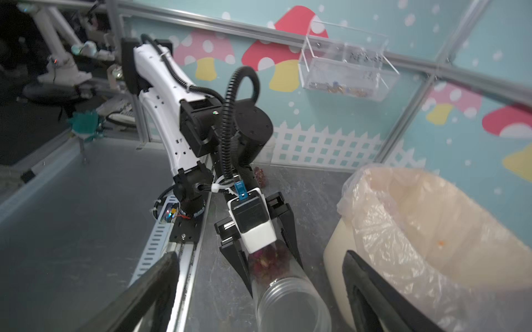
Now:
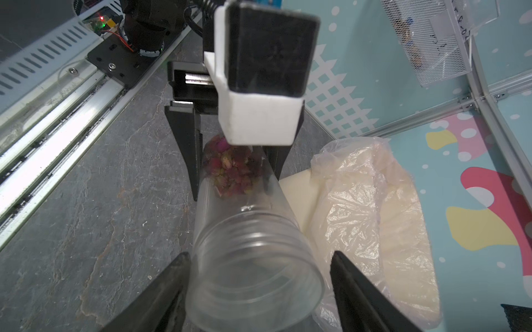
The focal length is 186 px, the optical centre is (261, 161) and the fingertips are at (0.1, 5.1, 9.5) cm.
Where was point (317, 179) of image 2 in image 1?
[348, 221]
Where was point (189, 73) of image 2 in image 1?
[225, 224]
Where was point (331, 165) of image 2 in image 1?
[347, 206]
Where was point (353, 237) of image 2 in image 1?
[390, 251]
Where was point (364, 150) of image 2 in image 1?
[359, 182]
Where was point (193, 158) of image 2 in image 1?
[243, 269]
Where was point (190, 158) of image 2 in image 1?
[242, 271]
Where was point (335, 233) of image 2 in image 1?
[377, 256]
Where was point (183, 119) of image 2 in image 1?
[230, 249]
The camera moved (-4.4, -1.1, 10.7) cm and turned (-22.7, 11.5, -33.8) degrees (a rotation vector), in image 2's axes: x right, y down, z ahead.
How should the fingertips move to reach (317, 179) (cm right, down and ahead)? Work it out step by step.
Match in image 1: (348, 221)
Lens distortion: small, but non-square pixels can throw off triangulation
Depth ~ 30.2 cm
Right of the camera ~ 9.0 cm
Down from the camera ~ 2.7 cm
Offset = (right, down, depth) - fingertips = (9.0, 2.7, 30.2) - (0.1, 5.1, 9.5) = (8.9, -2.4, 20.7) cm
Is that point where the fingertips would close? no
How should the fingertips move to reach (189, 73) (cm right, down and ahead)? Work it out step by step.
Match in image 1: (225, 224)
Lens distortion: small, but non-square pixels can throw off triangulation
Depth ~ 13.4 cm
Right of the camera ~ -5.2 cm
Down from the camera ~ -5.9 cm
Offset = (right, down, depth) - fingertips = (-5.2, -5.9, 13.4) - (0.1, 5.1, 9.5) = (-5.3, -11.0, 3.9) cm
Is that point where the fingertips would close? no
